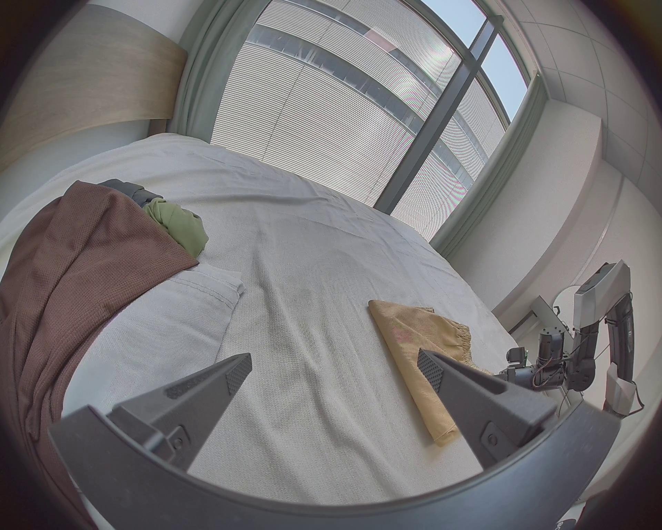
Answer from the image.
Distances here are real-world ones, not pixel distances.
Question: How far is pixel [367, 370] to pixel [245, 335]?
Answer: 169 millimetres

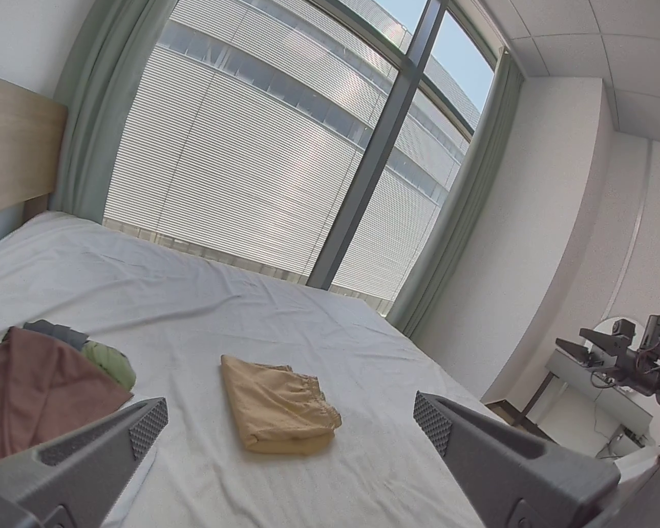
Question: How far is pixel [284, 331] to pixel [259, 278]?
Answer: 503 millimetres

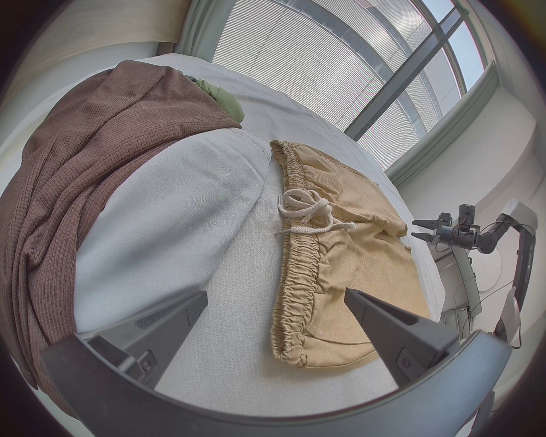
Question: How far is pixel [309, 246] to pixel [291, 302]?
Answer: 57 millimetres

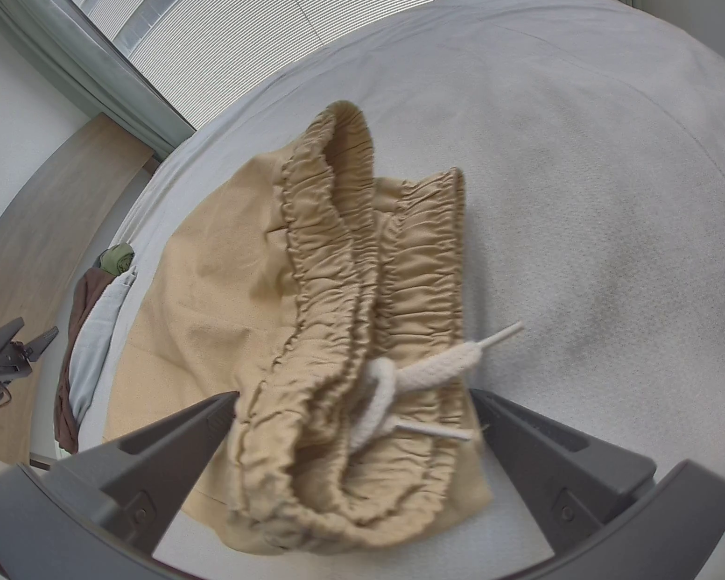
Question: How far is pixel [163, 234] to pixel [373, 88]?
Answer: 385 millimetres

